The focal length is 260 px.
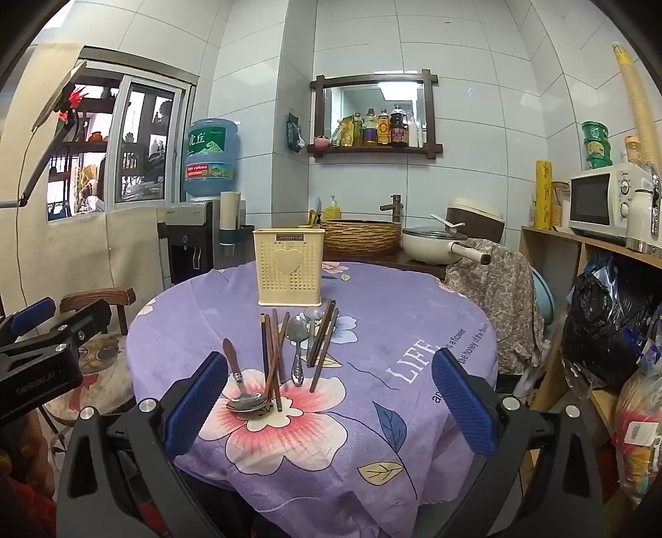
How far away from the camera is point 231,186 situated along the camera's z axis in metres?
1.143

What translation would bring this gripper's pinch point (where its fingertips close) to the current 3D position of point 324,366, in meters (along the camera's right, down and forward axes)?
(-0.009, 0.077, 0.188)

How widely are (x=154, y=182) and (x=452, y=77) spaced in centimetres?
180.0

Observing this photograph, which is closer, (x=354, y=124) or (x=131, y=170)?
(x=131, y=170)

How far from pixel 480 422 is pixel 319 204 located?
1.507 metres

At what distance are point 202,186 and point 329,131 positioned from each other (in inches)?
32.99

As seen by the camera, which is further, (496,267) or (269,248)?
(496,267)

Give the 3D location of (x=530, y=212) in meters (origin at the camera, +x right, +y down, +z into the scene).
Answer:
(1.119, -0.376, 1.060)

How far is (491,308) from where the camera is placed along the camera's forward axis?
0.852 m

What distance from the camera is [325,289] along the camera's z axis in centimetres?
63.5

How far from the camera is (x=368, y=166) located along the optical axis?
135.0 cm

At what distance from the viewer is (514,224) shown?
1140mm

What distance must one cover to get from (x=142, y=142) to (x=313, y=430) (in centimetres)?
150.4

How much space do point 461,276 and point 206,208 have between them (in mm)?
1072

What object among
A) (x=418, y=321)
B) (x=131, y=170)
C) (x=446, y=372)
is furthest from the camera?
(x=131, y=170)

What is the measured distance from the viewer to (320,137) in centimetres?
131.4

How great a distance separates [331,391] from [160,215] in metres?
1.239

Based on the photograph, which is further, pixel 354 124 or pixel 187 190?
pixel 354 124

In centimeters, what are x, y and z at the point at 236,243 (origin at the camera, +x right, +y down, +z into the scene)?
(-41.8, -15.9, 107.2)

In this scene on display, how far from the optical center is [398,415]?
225 mm

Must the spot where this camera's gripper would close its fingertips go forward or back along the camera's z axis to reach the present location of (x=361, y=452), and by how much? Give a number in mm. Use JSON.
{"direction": "forward", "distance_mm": 61}

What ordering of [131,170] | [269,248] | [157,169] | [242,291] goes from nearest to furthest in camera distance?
[269,248] < [242,291] < [131,170] < [157,169]

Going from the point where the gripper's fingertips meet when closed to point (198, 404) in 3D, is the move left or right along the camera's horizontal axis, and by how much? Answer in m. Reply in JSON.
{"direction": "left", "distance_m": 0.051}

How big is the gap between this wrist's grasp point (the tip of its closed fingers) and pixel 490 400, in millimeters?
82

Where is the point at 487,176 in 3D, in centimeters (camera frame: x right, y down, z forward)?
(87.2, -57.3, 113.2)

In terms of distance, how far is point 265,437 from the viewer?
0.198 m

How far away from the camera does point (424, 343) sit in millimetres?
360
